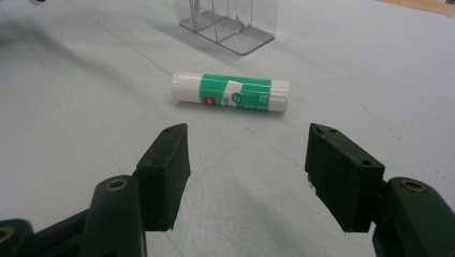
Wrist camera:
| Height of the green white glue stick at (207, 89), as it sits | 1.0 inches |
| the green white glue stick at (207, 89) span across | 0.9 inches |
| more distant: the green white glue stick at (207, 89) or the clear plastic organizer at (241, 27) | the clear plastic organizer |
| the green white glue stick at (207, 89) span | 3.7 inches |
